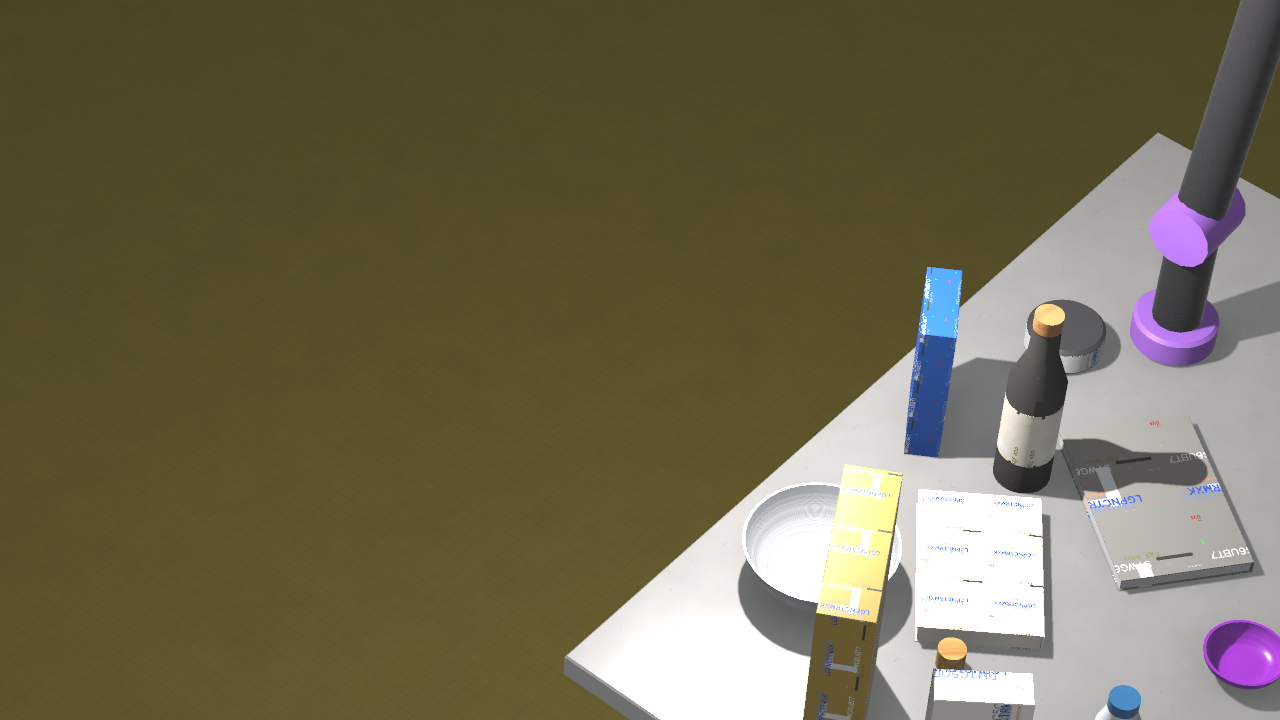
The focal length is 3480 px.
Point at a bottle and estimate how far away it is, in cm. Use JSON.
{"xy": [1033, 408], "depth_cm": 349.3}
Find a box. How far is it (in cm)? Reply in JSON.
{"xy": [852, 595], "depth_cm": 311.0}
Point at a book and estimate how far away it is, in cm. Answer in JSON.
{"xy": [979, 570], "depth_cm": 347.7}
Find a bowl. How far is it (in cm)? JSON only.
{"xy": [1243, 654], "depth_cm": 344.0}
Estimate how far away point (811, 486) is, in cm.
350.4
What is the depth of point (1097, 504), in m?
3.556
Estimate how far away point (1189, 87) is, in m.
5.249
